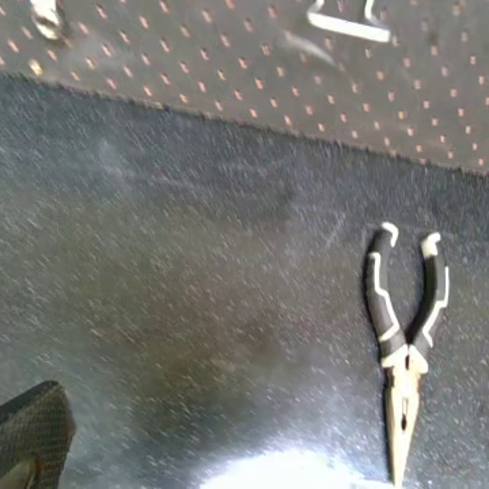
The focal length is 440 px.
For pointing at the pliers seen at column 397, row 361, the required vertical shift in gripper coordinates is down.
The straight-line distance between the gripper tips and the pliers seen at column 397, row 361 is 22 cm.
